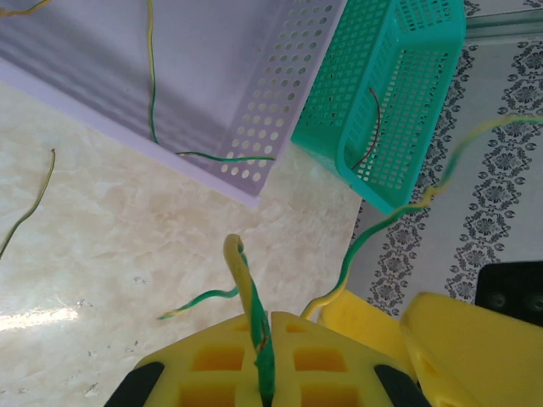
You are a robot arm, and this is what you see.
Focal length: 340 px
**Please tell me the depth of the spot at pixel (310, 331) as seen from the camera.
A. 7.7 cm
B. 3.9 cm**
A

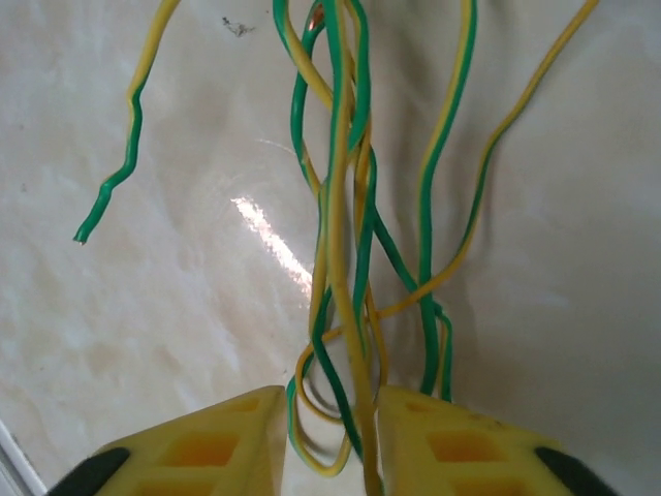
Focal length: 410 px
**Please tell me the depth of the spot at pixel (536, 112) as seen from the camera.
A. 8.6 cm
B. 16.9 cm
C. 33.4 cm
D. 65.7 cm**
A

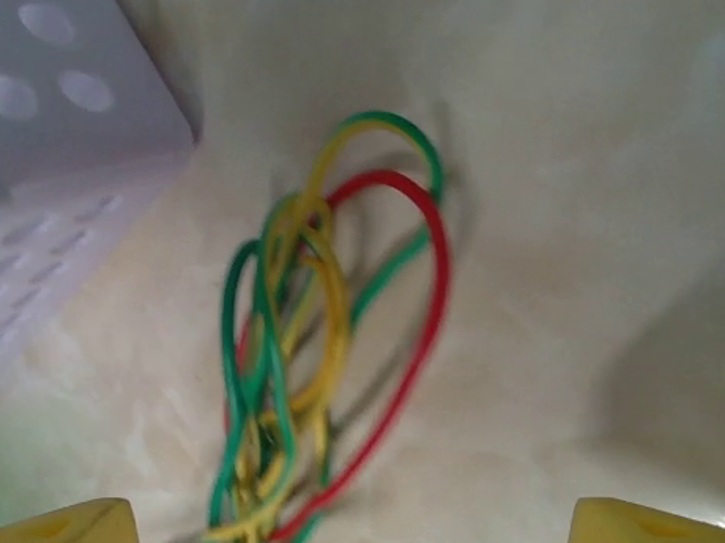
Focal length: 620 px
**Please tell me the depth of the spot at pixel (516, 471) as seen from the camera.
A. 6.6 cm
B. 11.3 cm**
B

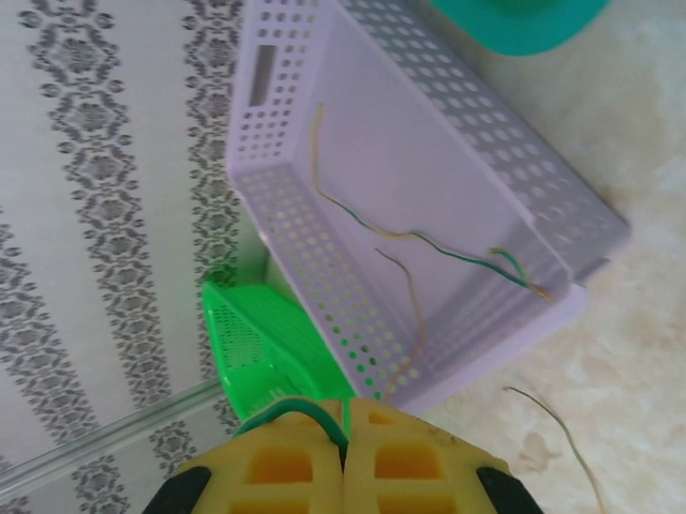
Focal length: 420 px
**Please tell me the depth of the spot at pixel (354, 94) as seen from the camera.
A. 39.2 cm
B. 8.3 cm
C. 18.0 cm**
A

